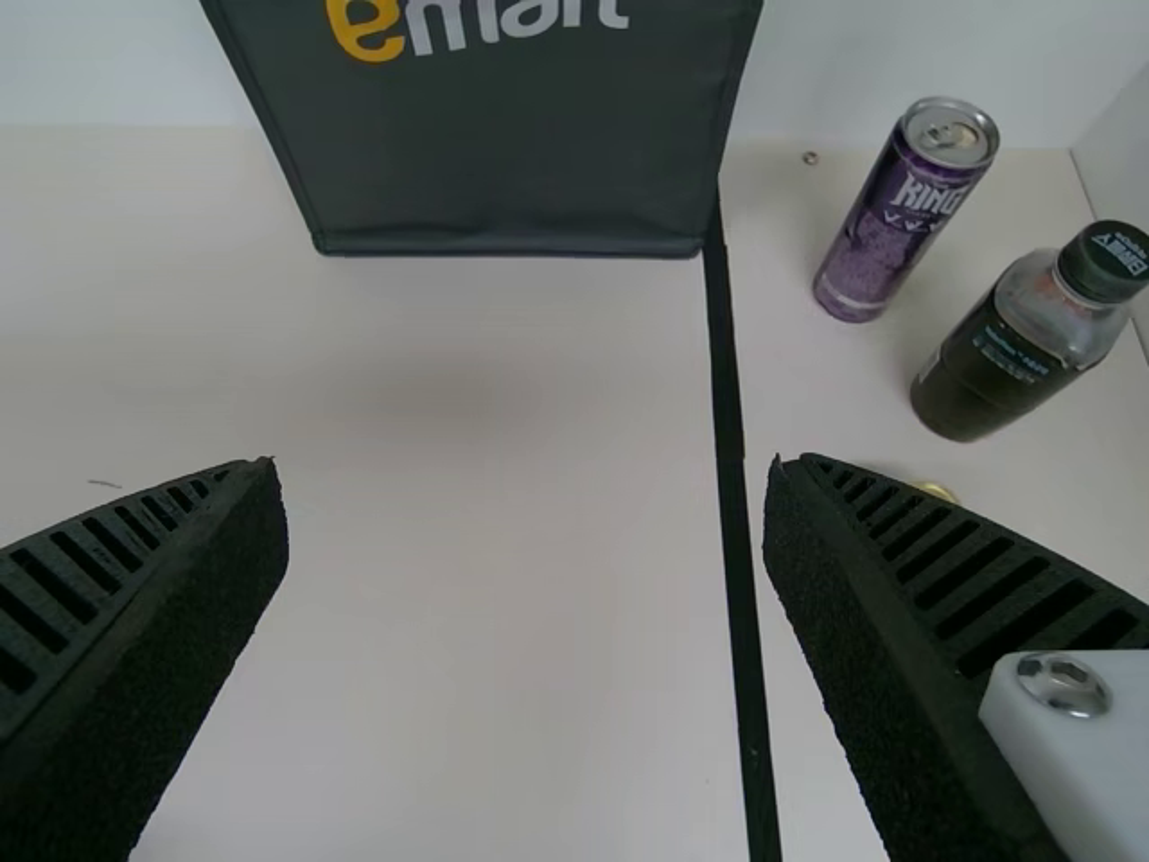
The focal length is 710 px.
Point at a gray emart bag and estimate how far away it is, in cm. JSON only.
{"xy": [437, 126], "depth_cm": 42.1}
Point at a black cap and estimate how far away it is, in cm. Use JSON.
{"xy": [1103, 264], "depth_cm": 33.9}
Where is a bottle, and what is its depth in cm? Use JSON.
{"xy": [1051, 318], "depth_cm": 36.6}
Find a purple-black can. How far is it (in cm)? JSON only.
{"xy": [943, 142], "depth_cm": 38.8}
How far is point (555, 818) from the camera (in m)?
0.38
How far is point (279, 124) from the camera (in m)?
0.42
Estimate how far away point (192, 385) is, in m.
0.48
